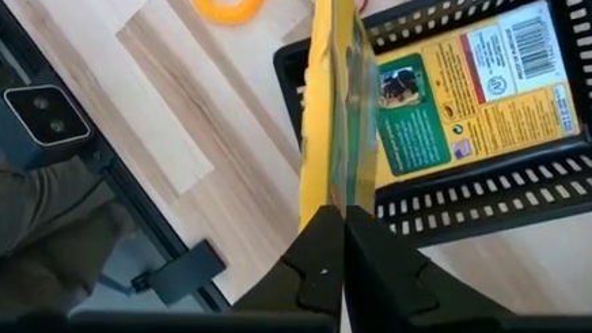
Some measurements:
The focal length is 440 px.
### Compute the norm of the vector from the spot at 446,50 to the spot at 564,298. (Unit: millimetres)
around 159 mm

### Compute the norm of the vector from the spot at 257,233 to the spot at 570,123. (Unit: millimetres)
around 193 mm

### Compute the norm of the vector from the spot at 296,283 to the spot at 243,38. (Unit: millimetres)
around 224 mm

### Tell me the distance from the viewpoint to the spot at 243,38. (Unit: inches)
around 10.5 in

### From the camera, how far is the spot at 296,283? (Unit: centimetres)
around 6.8 cm

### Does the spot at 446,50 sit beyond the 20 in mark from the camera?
no

